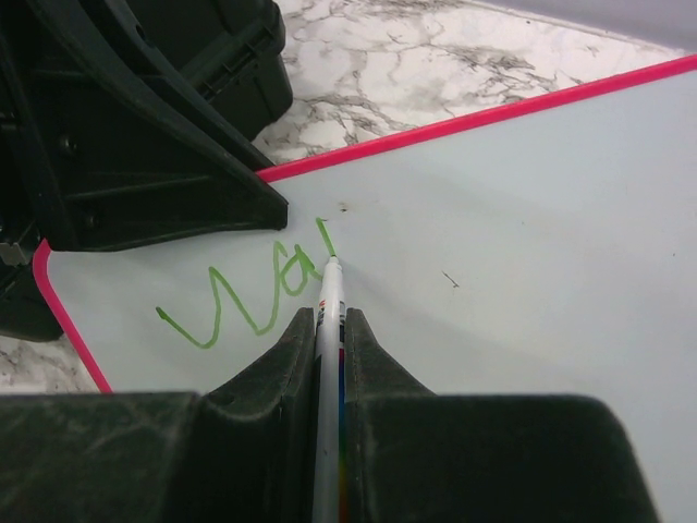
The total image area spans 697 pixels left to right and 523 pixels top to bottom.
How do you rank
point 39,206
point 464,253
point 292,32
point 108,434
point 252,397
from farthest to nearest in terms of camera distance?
point 292,32 > point 464,253 > point 39,206 > point 252,397 > point 108,434

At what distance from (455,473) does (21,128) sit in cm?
14.9

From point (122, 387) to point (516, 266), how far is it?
0.198m

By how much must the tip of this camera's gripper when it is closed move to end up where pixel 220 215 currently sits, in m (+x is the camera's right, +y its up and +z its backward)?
(-0.046, 0.039, -0.022)

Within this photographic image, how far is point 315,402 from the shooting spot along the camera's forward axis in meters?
0.105

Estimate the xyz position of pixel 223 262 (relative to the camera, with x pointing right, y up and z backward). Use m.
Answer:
(-0.057, 0.001, -0.191)

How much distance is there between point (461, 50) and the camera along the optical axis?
0.504 meters

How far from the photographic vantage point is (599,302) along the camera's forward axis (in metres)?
0.198

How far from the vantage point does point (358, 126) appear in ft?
1.587

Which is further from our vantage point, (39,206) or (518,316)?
(518,316)

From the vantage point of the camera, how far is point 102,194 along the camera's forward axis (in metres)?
0.148

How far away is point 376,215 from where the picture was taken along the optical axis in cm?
18.4

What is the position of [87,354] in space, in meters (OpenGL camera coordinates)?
(-0.128, -0.044, -0.205)

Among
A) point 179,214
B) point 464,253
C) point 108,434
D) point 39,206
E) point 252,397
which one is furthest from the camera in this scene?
point 464,253

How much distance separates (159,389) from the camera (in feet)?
0.688

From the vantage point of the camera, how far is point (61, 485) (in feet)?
0.102

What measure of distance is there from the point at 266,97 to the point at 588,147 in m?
0.373

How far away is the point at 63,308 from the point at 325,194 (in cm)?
13.4

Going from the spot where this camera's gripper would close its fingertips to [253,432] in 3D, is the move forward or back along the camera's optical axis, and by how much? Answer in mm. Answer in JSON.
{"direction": "back", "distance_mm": 97}

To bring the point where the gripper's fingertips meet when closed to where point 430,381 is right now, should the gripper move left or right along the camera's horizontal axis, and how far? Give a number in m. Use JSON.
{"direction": "right", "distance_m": 0.045}

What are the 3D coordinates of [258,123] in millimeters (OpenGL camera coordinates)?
(-106, 160, -486)

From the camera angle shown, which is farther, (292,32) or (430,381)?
(292,32)

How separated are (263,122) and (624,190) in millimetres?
404

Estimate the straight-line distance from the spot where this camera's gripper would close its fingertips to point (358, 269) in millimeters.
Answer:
47

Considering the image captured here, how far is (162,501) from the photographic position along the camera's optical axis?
33mm

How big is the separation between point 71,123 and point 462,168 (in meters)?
0.143

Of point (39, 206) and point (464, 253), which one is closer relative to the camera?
point (39, 206)
